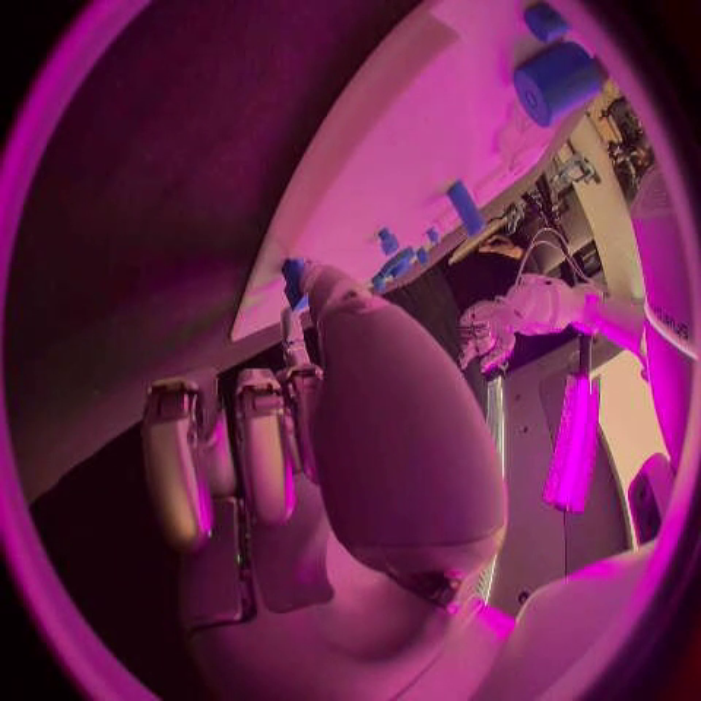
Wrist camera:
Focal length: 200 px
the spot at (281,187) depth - 7.7 cm
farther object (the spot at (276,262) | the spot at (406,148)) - the spot at (276,262)
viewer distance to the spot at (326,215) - 8.6 cm
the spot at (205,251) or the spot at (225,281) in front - the spot at (205,251)
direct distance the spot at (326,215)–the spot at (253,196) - 3.5 cm
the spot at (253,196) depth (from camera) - 7.2 cm
